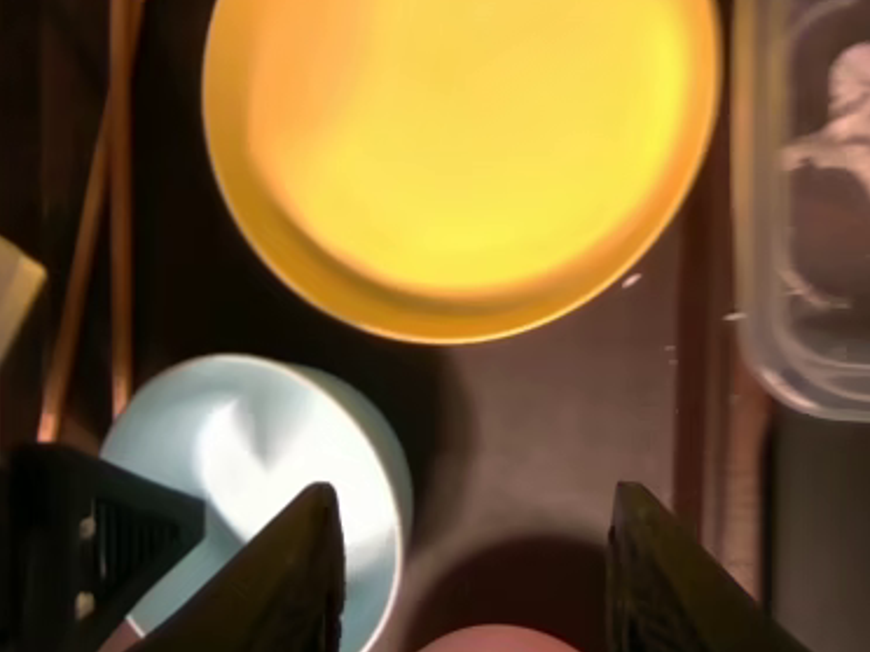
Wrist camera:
Determine the axial distance between the fingertips and the chopstick located at (59,377).
8 inches

How much should the hand move in the plane normal to the approach direction to point right at the yellow plate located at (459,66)?
0 inches to the left, then 1 inch up

Does the chopstick located at (59,377) sit on the left-hand side of the gripper in this picture? Reply YES or NO.
YES

How far must you still advance to be level with the yellow plate?
8 inches

